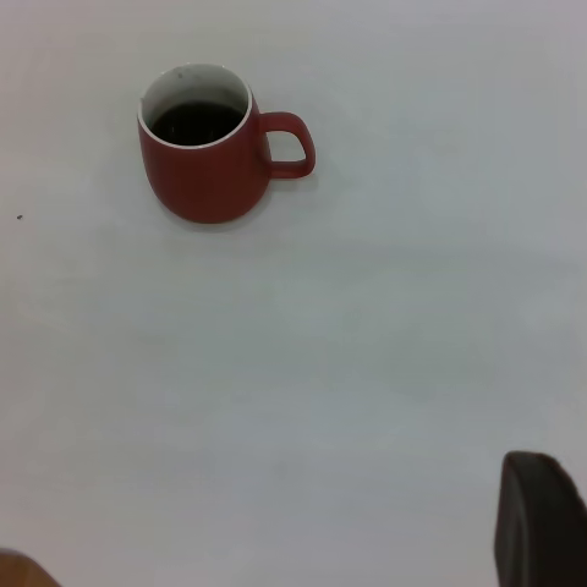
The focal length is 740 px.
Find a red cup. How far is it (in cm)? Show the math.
Pixel: (207, 170)
Opposite edges: (173, 68), (257, 202)
Size in the image = sqrt((257 - 173)^2 + (202 - 68)^2) = 158 px
Actual size: about 11.1 cm
Depth = focal length * actual size / size in the image = 740 * 11.1 / 158 = 52.0 cm
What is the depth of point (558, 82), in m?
0.639
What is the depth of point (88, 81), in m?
0.642
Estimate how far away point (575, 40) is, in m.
0.663
